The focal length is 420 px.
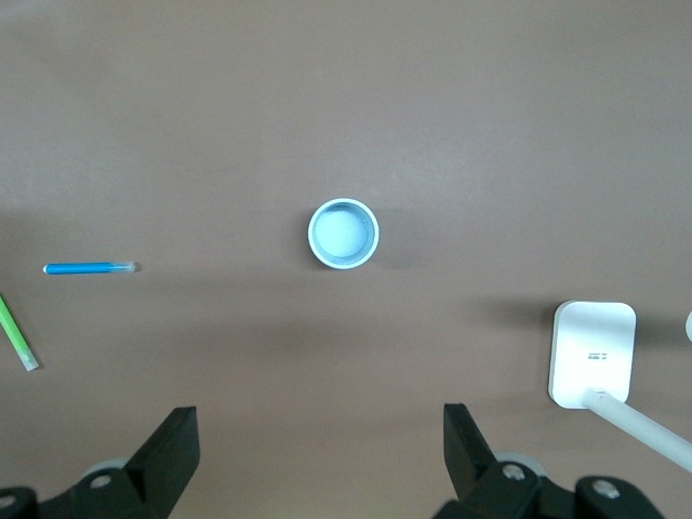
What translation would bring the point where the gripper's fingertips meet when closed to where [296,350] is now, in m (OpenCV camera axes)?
(-0.069, 0.078, 0.480)

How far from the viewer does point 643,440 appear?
1.679ft

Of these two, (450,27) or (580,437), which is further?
(580,437)

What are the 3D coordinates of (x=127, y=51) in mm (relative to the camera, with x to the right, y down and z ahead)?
(-318, -301, 595)

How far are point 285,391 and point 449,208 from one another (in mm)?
376

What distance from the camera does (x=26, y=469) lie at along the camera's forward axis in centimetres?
66.1

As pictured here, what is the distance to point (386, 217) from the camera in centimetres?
62.3

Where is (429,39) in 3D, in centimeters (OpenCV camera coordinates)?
(11.6, -31.8, 59.6)

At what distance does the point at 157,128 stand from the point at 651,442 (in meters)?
0.771

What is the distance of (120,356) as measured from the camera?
642mm

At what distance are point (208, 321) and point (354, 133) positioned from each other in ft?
1.173

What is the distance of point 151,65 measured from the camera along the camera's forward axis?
59.7cm

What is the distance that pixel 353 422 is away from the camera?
25.84 inches

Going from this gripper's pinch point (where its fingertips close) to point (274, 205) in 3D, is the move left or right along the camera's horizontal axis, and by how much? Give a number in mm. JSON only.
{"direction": "left", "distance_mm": 99}

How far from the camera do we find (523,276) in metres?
0.633

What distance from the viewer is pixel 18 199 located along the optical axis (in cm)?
61.5

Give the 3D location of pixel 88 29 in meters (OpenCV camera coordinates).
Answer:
(-0.372, -0.330, 0.591)

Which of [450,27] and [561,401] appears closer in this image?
[450,27]

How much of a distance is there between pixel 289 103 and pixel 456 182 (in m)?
0.270

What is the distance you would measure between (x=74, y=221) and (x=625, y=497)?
71.6 centimetres

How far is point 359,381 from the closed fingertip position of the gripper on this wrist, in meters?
0.502

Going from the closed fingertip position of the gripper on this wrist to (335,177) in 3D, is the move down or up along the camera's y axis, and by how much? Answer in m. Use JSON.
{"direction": "up", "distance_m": 0.182}

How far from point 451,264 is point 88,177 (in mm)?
555

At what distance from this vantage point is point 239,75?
599mm
